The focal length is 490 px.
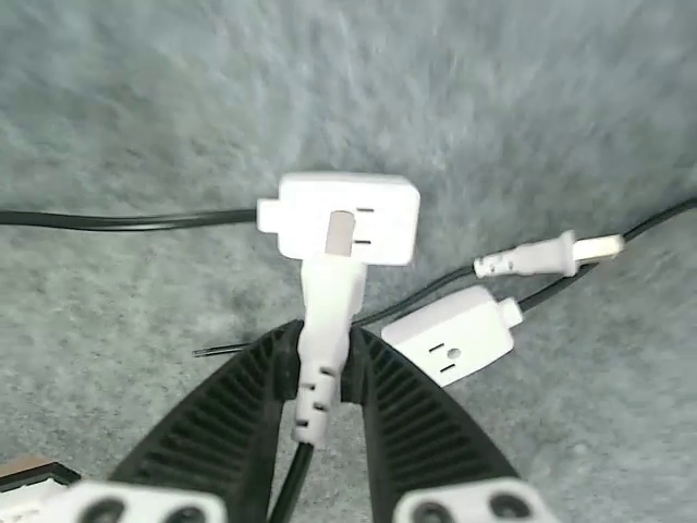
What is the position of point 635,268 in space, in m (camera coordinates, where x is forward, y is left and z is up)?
(0.213, -0.119, -0.003)

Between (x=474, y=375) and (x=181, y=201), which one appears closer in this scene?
(x=181, y=201)

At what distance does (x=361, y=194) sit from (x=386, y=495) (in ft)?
0.375

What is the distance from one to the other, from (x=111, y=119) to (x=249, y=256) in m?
0.072

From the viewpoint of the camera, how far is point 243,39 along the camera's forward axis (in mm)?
170

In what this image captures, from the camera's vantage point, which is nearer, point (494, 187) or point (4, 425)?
point (494, 187)

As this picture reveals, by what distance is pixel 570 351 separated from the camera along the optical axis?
230mm

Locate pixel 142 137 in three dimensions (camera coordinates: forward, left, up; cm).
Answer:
(18.3, 8.1, 4.6)

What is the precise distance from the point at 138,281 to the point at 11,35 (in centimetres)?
9.9

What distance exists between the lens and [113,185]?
0.191 m

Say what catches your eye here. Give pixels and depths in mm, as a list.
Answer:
- white two-prong plug [323,316]: 119 mm
- loose plug [539,258]: 194 mm
- white outlet socket [376,218]: 179 mm

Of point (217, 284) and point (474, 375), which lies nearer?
point (217, 284)

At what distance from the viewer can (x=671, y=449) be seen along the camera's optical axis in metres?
0.257

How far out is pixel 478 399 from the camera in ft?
0.787

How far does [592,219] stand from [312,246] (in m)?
0.116

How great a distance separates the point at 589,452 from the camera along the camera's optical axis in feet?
0.841

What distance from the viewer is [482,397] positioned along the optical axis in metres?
0.240

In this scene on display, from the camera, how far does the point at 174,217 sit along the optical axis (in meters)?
0.197
